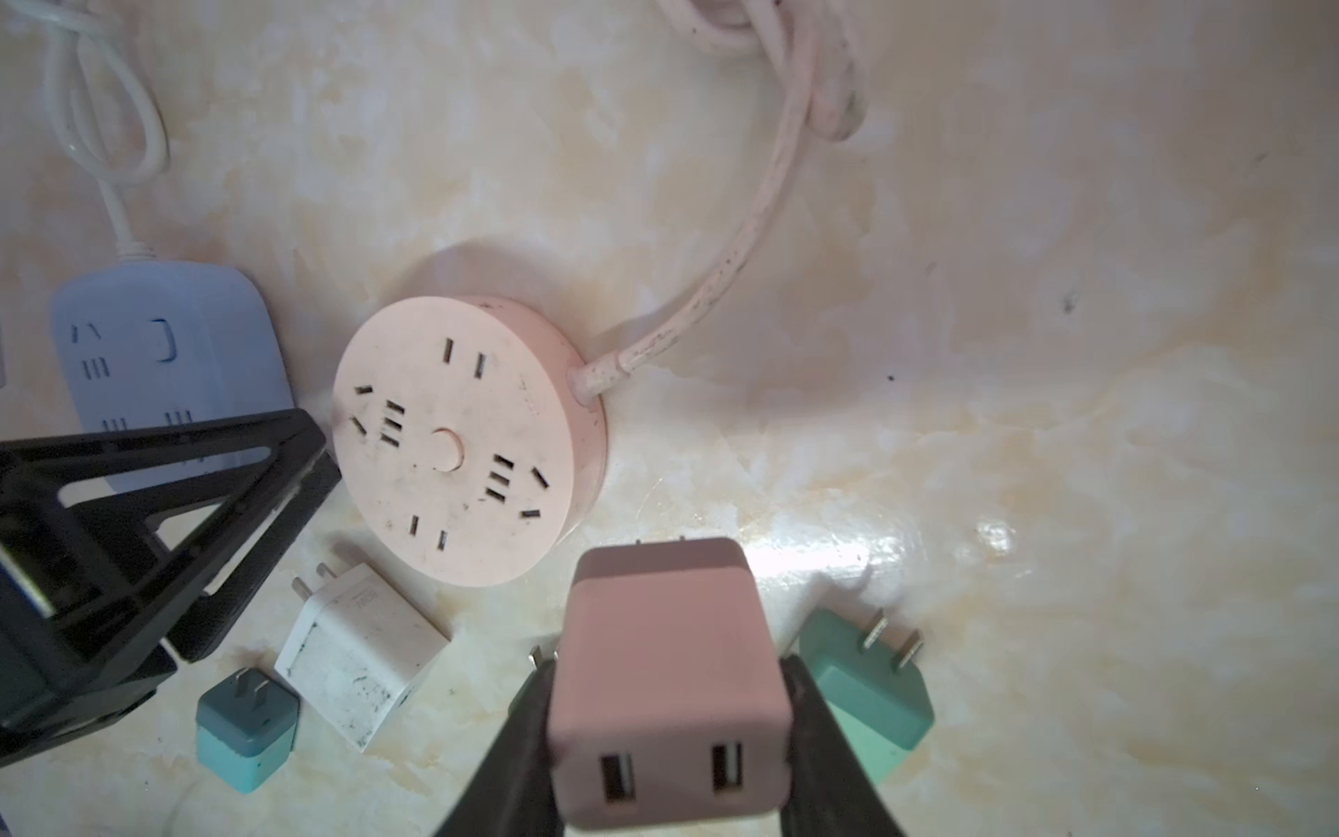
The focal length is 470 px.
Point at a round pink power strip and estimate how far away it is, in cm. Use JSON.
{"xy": [463, 434], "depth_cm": 16.5}
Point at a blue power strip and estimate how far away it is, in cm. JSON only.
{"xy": [167, 363], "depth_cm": 19.2}
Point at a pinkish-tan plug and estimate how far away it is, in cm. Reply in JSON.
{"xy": [662, 622], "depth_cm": 8.5}
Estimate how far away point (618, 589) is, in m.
0.09
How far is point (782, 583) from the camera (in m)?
0.18
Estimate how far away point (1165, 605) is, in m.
0.15
